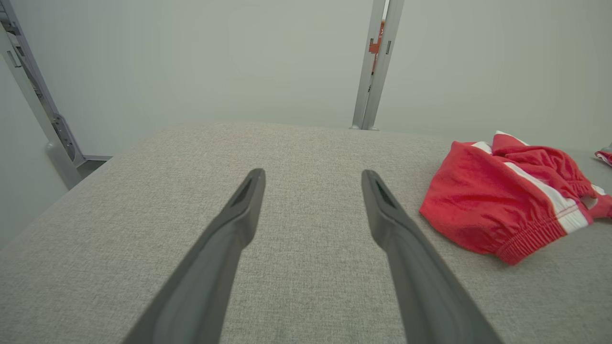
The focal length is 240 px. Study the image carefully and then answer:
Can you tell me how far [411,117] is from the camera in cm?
76.2

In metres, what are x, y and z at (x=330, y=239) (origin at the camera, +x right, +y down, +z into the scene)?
(0.024, 0.071, 0.222)

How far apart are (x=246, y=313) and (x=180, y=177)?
0.629 ft

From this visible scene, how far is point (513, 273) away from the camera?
0.664ft

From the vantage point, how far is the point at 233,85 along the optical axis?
700 millimetres

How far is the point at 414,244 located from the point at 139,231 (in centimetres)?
24.9

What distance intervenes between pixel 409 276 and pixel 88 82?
3.189 ft

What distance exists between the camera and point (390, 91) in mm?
717

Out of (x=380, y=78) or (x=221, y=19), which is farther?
(x=380, y=78)

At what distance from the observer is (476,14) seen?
1.966 ft

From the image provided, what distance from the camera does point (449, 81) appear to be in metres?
0.696

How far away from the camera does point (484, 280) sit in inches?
7.74

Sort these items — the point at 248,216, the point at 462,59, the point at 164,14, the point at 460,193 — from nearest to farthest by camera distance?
1. the point at 248,216
2. the point at 460,193
3. the point at 164,14
4. the point at 462,59

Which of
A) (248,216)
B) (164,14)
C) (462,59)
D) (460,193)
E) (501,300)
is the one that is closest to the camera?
(248,216)

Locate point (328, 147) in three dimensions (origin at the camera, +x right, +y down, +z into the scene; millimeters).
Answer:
(36, -27, 369)

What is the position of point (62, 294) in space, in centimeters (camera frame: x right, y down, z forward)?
(-19.1, 10.2, 17.0)

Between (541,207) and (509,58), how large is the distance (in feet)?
2.346

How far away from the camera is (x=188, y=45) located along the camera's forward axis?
2.094 feet

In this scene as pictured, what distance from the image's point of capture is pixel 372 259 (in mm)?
208

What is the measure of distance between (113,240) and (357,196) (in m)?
0.251

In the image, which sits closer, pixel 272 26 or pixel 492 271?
pixel 492 271

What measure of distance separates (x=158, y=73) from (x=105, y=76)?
16.3cm

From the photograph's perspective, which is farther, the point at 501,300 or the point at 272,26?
the point at 272,26
